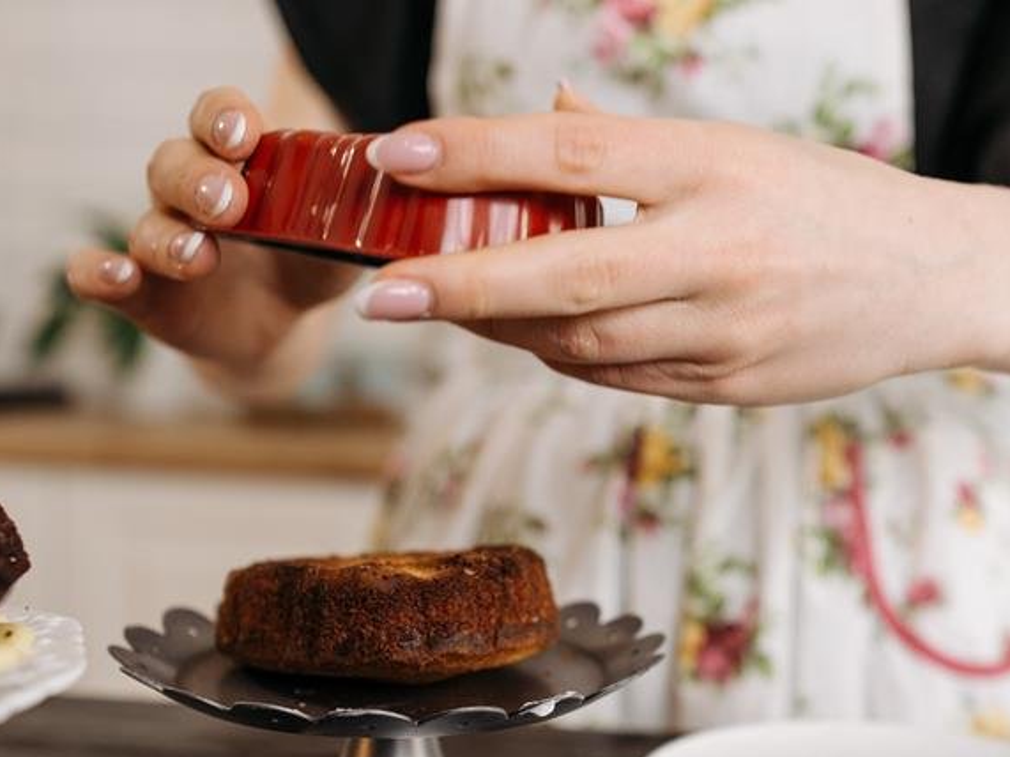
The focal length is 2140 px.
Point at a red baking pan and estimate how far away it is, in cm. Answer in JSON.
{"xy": [381, 206], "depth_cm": 62.9}
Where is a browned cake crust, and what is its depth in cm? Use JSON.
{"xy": [388, 614], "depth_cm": 68.3}
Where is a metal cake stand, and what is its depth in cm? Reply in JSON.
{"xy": [391, 741], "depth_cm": 70.2}
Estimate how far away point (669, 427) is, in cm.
99.9
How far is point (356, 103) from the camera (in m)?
1.04
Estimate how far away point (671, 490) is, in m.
0.99
